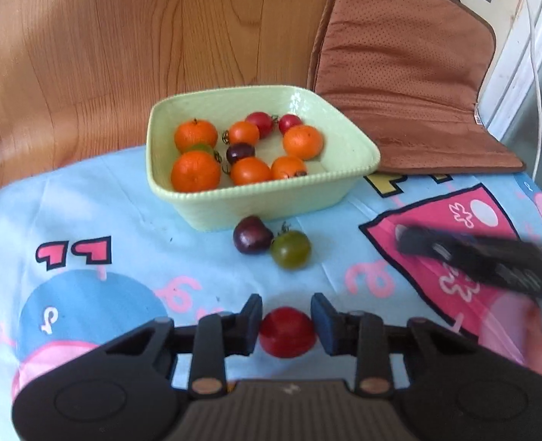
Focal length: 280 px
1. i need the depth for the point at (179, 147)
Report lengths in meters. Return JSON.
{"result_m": 0.251}
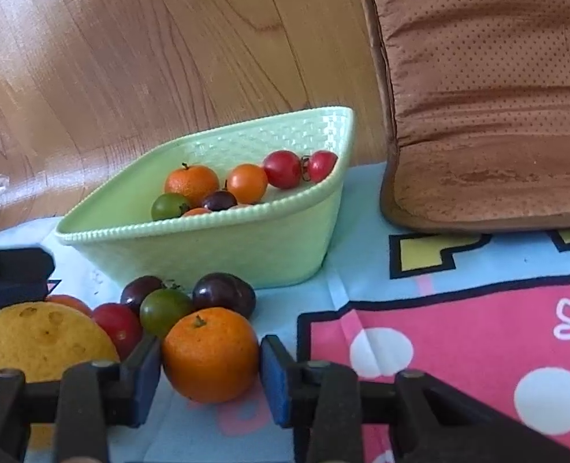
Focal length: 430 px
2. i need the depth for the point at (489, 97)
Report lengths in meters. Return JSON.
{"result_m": 0.299}
